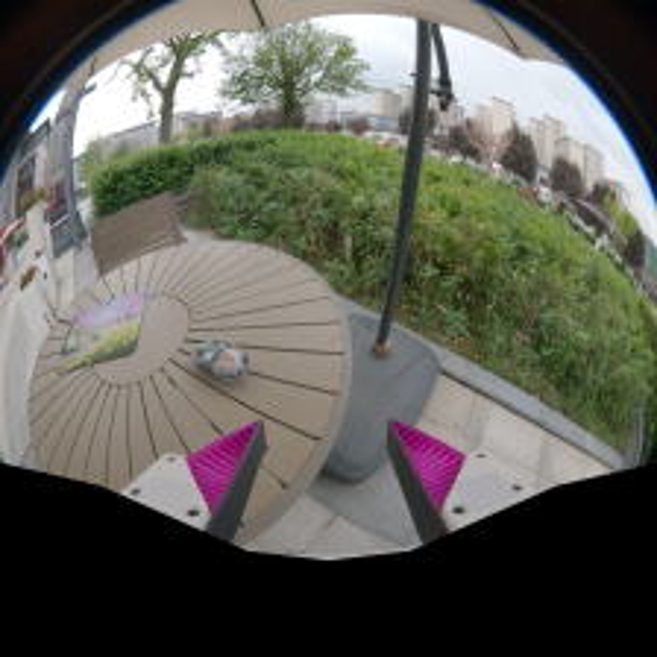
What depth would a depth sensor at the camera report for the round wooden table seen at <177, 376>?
approx. 35 cm
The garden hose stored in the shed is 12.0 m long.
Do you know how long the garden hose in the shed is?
The garden hose in the shed is 12.0 m long.
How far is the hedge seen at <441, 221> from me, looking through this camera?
approx. 143 cm
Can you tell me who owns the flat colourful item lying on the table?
I can't tell who owns it from what I can see.
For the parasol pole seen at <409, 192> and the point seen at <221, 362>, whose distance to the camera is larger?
the parasol pole
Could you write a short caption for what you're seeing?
A slatted outdoor table under a parasol, beside thick greenery with tall buildings in the distance.
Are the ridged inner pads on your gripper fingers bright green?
No, the ridged pads on my gripper fingers are magenta.
